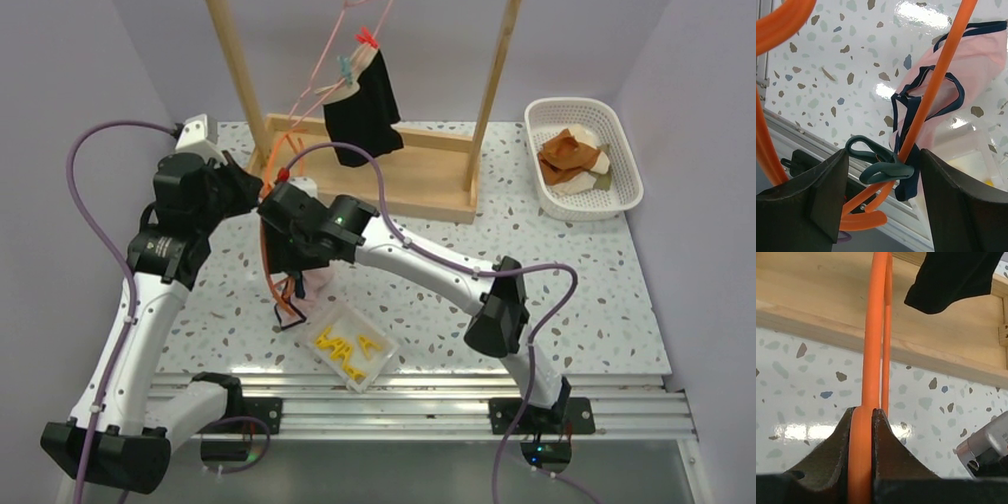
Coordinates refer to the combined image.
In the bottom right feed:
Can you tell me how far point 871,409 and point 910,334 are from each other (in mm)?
438

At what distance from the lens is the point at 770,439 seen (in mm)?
409

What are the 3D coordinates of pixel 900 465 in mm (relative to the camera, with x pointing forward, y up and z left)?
(81, -24, -5)

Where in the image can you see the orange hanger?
(878, 309)

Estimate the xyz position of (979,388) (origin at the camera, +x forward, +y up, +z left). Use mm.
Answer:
(580, -21, -193)

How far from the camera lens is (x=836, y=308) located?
0.50 meters

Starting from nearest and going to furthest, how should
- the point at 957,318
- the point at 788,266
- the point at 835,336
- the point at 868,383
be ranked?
the point at 868,383
the point at 835,336
the point at 788,266
the point at 957,318

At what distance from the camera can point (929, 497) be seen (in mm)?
33

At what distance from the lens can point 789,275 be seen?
1.580 feet

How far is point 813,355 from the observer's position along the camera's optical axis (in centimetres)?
46.5

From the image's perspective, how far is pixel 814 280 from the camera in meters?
0.50

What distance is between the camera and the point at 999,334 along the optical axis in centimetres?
63.2

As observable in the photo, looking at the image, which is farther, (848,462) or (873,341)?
(873,341)

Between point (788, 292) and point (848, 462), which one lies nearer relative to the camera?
point (848, 462)

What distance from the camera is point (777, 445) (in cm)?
41.1

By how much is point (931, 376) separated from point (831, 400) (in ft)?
0.63

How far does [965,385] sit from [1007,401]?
0.348 ft

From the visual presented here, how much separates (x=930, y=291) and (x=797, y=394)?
0.794ft
